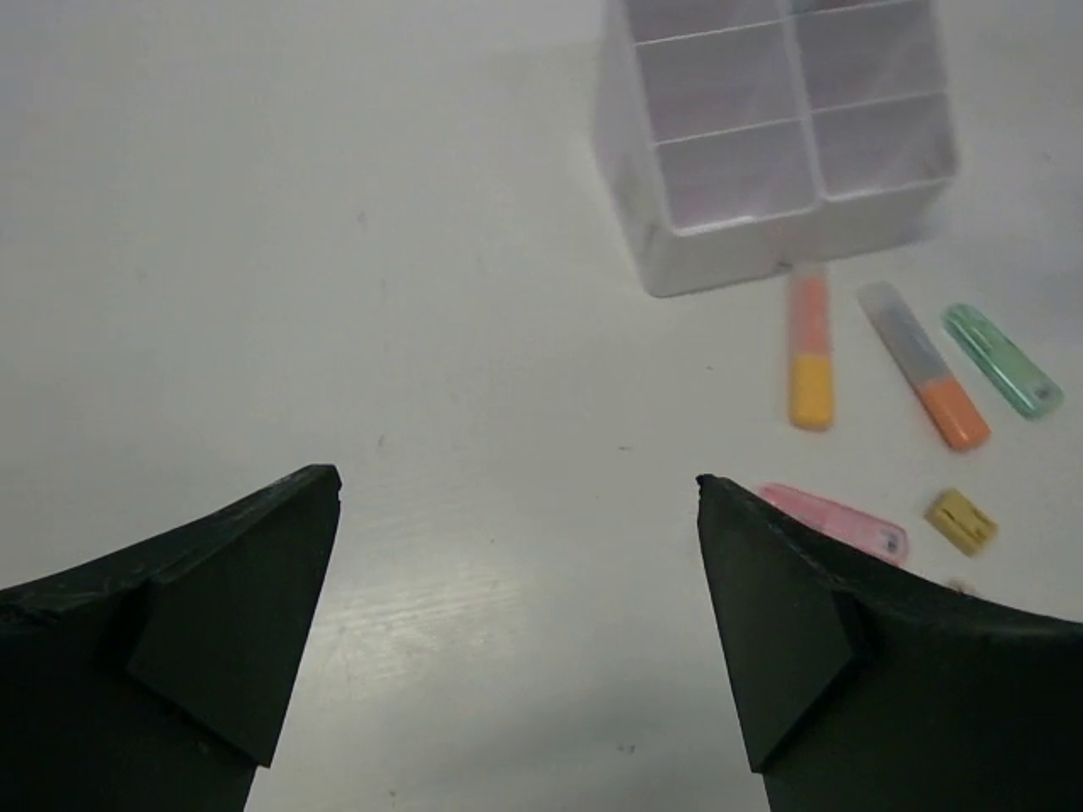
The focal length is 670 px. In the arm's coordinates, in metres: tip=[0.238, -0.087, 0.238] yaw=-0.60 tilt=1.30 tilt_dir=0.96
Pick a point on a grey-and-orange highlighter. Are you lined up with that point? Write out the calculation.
Grey-and-orange highlighter: at (923, 364)
Going straight down, the gripper lands at: (503, 613)
Error right in the picture ~ 0.253 m
Error up in the picture ~ 0.149 m
Picture right, in the arm's axes = (cos(yaw), sin(yaw)) = (cos(-0.60), sin(-0.60)) = (0.825, -0.565)
Picture up, in the arm's axes = (-sin(yaw), cos(yaw)) = (0.565, 0.825)
Move = error right * picture right + error up * picture up = 0.253 * (0.825, -0.565) + 0.149 * (0.565, 0.825) = (0.293, -0.020) m
Target = tip + move = (0.238, -0.087) + (0.293, -0.020) = (0.531, -0.107) m
Distance to move = sqrt(0.293**2 + (-0.020)**2) = 0.294 m
Lined up (within 0.02 m)? 0.294 >= 0.02, so no
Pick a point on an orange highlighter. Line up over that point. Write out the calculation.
Orange highlighter: at (809, 352)
Going straight down, the gripper lands at: (503, 613)
Error right in the picture ~ 0.182 m
Error up in the picture ~ 0.155 m
Picture right, in the arm's axes = (cos(yaw), sin(yaw)) = (cos(-0.60), sin(-0.60)) = (0.825, -0.565)
Picture up, in the arm's axes = (-sin(yaw), cos(yaw)) = (0.565, 0.825)
Move = error right * picture right + error up * picture up = 0.182 * (0.825, -0.565) + 0.155 * (0.565, 0.825) = (0.238, 0.025) m
Target = tip + move = (0.238, -0.087) + (0.238, 0.025) = (0.476, -0.062) m
Distance to move = sqrt(0.238**2 + 0.025**2) = 0.239 m
Lined up already (within 0.02 m)? 0.239 >= 0.02, so no
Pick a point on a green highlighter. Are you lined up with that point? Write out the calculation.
Green highlighter: at (1002, 359)
Going straight down, the gripper lands at: (503, 613)
Error right in the picture ~ 0.310 m
Error up in the picture ~ 0.158 m
Picture right, in the arm's axes = (cos(yaw), sin(yaw)) = (cos(-0.60), sin(-0.60)) = (0.825, -0.565)
Picture up, in the arm's axes = (-sin(yaw), cos(yaw)) = (0.565, 0.825)
Move = error right * picture right + error up * picture up = 0.310 * (0.825, -0.565) + 0.158 * (0.565, 0.825) = (0.345, -0.045) m
Target = tip + move = (0.238, -0.087) + (0.345, -0.045) = (0.583, -0.132) m
Distance to move = sqrt(0.345**2 + (-0.045)**2) = 0.348 m
Lined up (within 0.02 m)? 0.348 >= 0.02, so no
